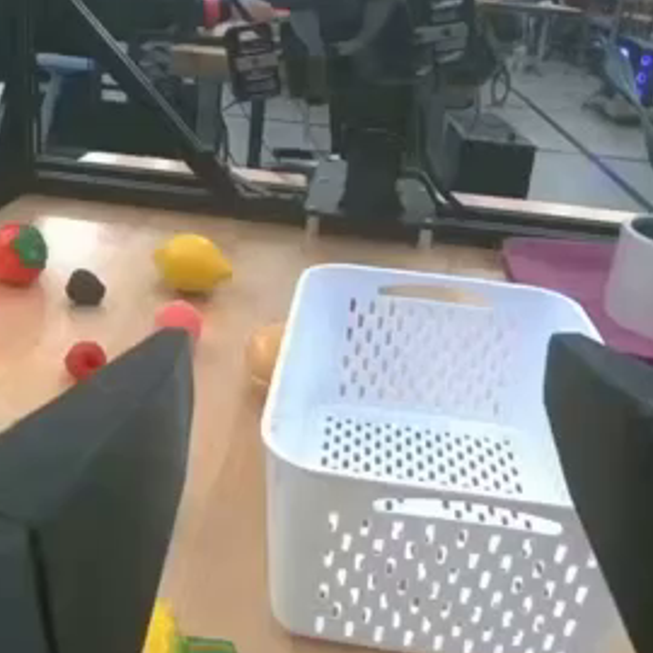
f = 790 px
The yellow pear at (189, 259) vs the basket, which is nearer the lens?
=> The basket is closer to the camera.
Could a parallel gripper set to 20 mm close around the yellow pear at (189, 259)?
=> no
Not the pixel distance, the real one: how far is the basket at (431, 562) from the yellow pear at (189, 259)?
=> Roughly 357 mm in a straight line.
